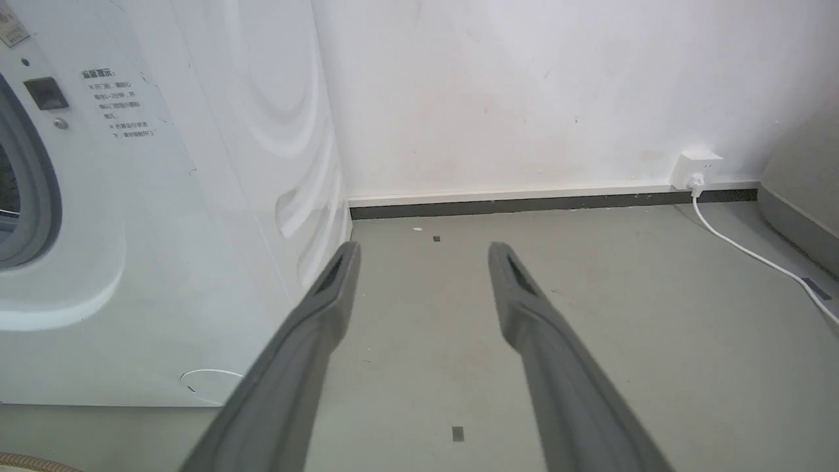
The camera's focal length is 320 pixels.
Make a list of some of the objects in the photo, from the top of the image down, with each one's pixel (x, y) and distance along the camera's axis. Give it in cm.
white power socket: [689, 164], 80.7 cm
white washing machine: [171, 187], 24.6 cm

